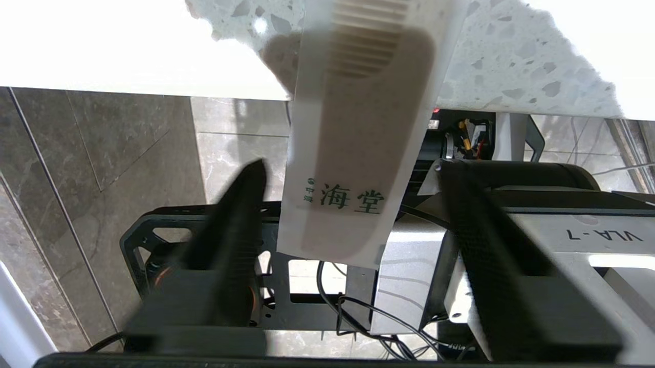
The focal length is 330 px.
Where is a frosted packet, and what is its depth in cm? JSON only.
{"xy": [353, 214], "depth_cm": 11.1}
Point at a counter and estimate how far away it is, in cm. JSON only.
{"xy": [501, 67], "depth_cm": 8.9}
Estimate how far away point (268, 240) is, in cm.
29.8
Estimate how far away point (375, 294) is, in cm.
32.2
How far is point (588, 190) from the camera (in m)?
0.353
